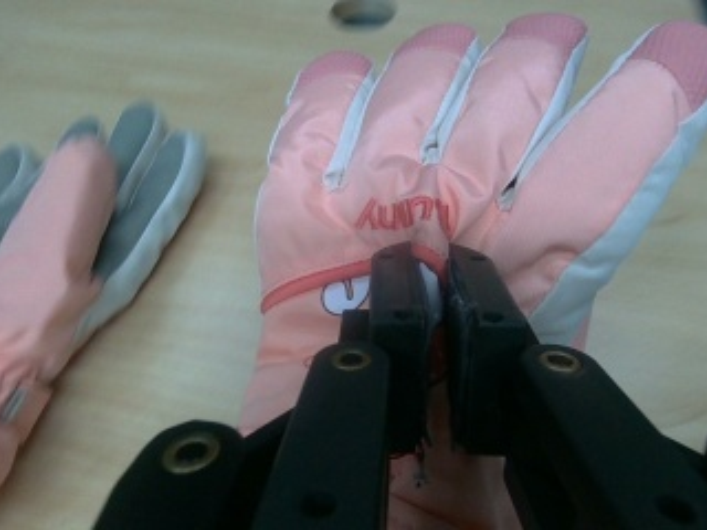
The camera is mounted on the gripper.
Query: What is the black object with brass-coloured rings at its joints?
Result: It is the gripper that the camera is mounted with.
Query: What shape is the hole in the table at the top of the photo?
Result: The hole in the table is round.
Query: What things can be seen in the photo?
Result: Two pink gloves and a black gripper can be seen on or above a light wooden surface.
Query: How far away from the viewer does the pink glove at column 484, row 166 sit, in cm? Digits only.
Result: 13.5
